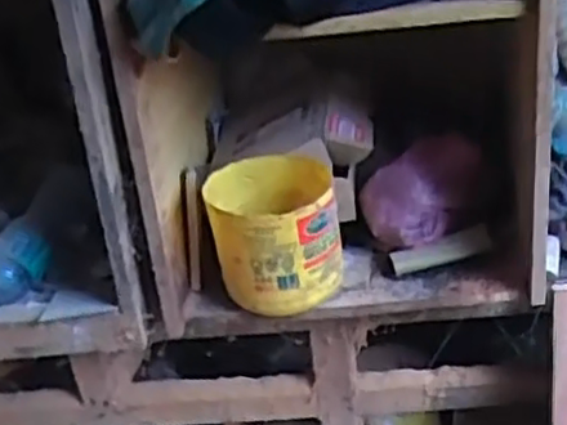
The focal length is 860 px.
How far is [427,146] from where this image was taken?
3.835 feet

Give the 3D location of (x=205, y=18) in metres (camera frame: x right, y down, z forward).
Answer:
(-0.079, -0.210, 0.997)

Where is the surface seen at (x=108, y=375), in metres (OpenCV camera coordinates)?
(-0.274, 0.265, 1.425)

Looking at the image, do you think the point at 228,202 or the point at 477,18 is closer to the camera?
the point at 477,18

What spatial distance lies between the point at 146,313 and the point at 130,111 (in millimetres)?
264

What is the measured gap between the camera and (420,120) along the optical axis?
1.337 meters

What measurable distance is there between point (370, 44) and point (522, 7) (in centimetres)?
18.7

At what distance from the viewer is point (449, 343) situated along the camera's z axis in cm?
129.3

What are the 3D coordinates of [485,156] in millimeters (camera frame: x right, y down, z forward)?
(285, -80, 1191)

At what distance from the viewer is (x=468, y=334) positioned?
1.263 m

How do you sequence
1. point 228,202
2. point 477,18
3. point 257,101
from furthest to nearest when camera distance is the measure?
point 257,101 > point 228,202 > point 477,18

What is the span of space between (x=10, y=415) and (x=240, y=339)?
0.434 m

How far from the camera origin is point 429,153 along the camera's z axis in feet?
3.840

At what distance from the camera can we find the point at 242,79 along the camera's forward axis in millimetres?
1447

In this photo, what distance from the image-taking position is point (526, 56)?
1.031m

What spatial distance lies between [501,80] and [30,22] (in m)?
0.681

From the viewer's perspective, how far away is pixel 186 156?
123.3cm

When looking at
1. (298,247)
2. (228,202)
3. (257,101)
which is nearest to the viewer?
(298,247)

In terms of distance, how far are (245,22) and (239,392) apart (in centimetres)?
63.7

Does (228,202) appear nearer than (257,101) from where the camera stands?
Yes

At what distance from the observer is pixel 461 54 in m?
1.031

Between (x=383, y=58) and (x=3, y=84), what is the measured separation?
679 millimetres
